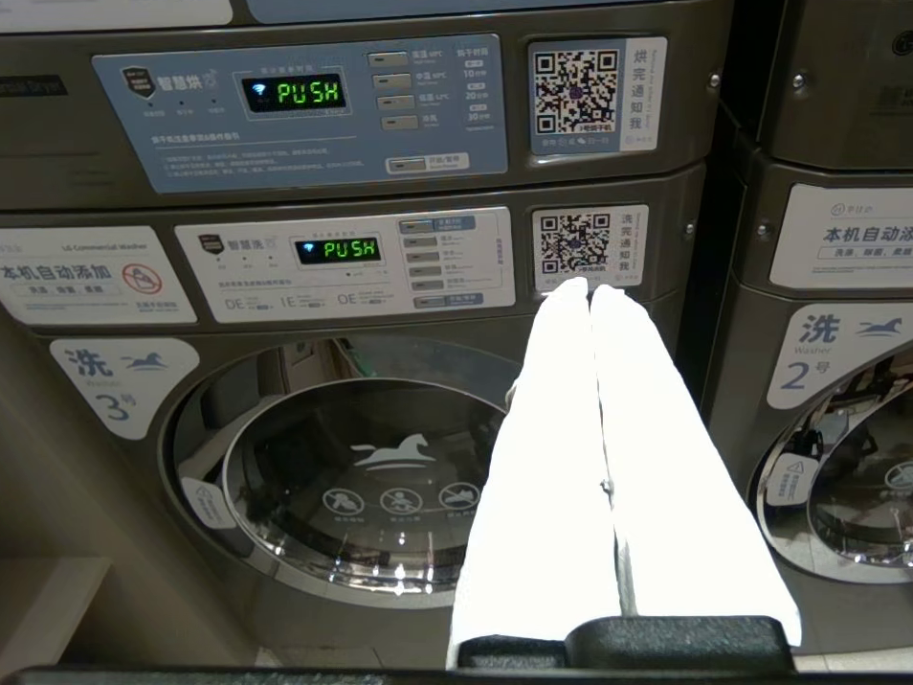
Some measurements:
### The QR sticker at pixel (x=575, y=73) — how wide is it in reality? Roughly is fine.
6 centimetres.

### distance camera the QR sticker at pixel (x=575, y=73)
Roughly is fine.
46 centimetres.

